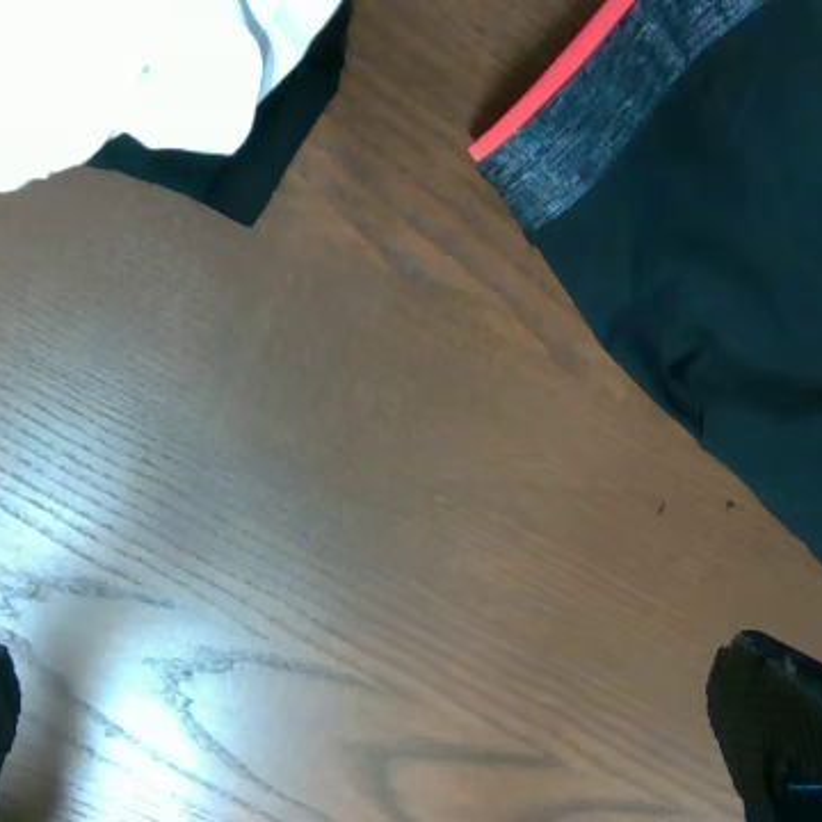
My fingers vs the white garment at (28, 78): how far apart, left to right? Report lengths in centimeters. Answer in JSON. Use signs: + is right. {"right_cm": -11.3}
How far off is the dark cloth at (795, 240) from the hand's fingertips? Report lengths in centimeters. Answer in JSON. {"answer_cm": 34.5}
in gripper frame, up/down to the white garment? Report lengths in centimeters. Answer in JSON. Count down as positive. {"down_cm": -6.4}
